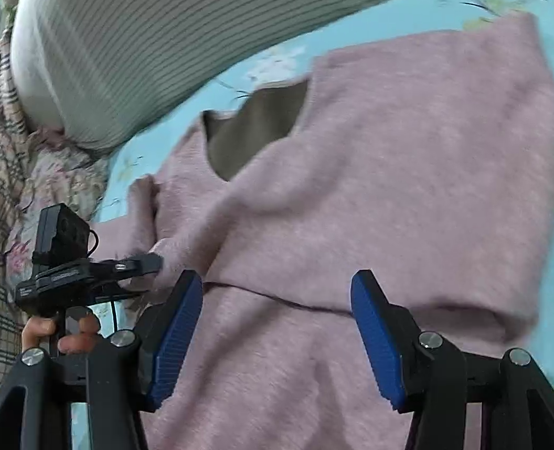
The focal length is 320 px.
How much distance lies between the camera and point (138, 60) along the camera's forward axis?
0.380 metres

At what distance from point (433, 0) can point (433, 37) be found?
0.210ft

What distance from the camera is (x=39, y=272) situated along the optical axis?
0.243 meters

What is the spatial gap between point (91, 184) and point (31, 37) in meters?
0.373

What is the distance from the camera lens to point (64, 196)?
24.01 inches

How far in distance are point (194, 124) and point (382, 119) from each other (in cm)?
25.8

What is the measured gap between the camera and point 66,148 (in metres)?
0.636

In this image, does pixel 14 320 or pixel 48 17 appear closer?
pixel 48 17

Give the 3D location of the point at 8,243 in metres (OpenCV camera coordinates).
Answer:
(-0.620, 0.062, 0.550)

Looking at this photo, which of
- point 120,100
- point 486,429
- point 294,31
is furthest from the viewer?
point 120,100

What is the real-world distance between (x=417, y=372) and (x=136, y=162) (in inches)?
21.97

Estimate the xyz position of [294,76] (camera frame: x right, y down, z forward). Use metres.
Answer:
(0.019, -0.156, 0.313)

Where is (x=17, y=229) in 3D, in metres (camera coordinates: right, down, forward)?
(-0.594, 0.030, 0.560)

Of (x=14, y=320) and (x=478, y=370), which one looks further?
(x=14, y=320)

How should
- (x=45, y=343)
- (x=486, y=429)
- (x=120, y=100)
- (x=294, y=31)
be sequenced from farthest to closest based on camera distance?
(x=120, y=100)
(x=294, y=31)
(x=45, y=343)
(x=486, y=429)

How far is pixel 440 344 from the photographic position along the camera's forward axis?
0.073 meters

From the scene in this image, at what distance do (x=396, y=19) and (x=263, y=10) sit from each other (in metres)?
0.145

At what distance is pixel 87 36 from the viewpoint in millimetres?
334

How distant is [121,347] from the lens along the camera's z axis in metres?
0.072

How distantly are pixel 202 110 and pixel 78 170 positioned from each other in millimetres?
435

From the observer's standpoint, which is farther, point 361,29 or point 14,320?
point 14,320

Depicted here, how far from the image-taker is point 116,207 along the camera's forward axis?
0.553m

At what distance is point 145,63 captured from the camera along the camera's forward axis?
38.7 cm
